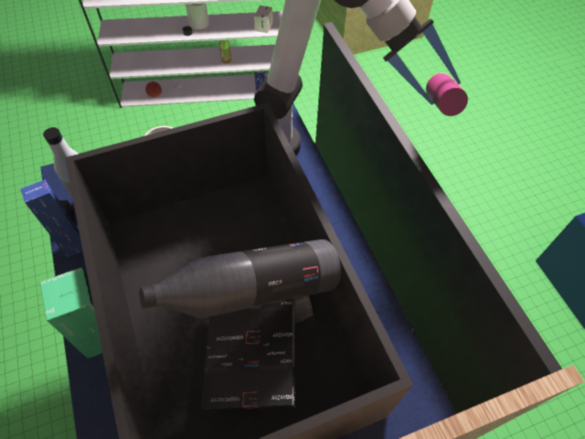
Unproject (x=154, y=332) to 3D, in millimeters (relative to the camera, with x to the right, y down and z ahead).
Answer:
(-267, 219, 966)

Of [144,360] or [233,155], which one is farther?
[233,155]

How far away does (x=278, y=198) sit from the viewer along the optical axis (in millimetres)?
1140

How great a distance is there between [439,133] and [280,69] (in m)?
1.51

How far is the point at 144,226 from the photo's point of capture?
3.597 ft

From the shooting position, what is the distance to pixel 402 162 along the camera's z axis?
38.86 inches

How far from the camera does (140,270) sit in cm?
103.8

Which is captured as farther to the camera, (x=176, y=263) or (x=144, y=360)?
(x=176, y=263)

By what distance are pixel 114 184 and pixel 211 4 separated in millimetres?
2153

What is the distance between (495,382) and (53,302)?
0.77 m

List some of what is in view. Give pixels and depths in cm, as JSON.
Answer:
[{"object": "box", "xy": [53, 217], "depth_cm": 94.5}, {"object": "bottle", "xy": [246, 279], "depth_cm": 72.6}]

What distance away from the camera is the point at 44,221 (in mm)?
942

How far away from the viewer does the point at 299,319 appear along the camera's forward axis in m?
0.94

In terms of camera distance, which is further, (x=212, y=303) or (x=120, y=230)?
(x=120, y=230)

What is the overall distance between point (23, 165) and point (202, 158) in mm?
1514

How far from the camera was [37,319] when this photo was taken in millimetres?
1799

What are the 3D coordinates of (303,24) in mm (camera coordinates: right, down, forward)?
(20, -346, 882)

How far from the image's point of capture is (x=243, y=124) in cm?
101.0
